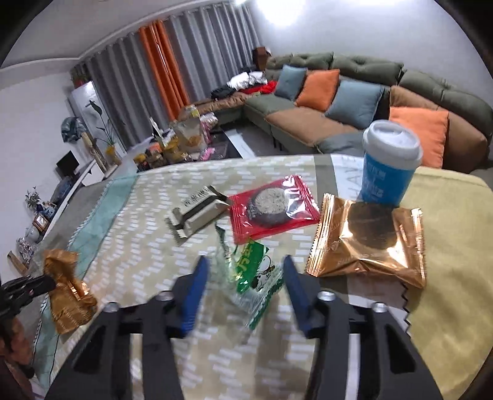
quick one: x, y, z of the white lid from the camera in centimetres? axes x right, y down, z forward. (10.3, -4.8, 9.5)
